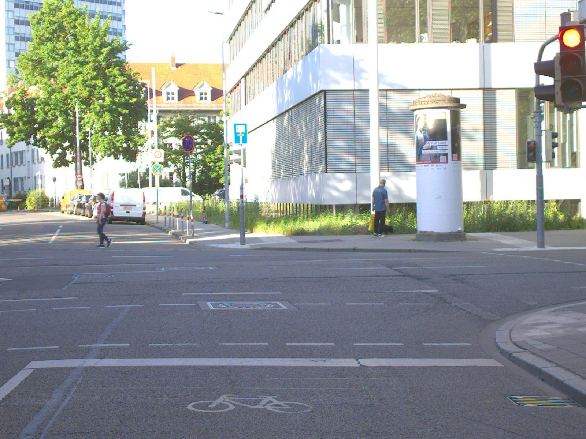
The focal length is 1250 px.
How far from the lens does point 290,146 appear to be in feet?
203

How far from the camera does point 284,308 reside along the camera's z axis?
54.0ft

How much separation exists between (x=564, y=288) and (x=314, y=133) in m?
34.4

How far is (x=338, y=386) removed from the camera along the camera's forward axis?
33.8 feet

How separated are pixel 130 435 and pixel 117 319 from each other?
717cm

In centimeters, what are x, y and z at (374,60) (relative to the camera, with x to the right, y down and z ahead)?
(305, -591, 4701)

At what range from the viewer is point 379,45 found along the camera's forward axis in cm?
4701

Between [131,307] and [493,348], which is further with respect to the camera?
[131,307]

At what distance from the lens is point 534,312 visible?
1616cm

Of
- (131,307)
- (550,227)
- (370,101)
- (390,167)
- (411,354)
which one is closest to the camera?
(411,354)

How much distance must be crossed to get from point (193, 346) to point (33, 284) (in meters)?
9.56

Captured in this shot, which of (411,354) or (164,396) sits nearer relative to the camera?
(164,396)

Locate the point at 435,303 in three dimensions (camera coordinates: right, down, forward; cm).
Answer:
(196, 115, 1735)

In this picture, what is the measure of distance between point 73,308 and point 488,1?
126 ft

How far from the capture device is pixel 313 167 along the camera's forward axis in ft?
176

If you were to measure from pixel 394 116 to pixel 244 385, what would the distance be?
3769cm

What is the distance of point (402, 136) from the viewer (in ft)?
155

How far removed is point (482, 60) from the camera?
47.5 metres

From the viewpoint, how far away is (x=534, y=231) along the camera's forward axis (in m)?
39.6

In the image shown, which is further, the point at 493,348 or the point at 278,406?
the point at 493,348

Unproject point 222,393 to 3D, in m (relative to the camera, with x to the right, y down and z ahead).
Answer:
(-0.55, 1.34, 9.70)

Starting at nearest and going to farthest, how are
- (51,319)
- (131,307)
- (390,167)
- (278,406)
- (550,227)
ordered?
(278,406)
(51,319)
(131,307)
(550,227)
(390,167)

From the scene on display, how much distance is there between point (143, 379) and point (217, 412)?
5.55ft
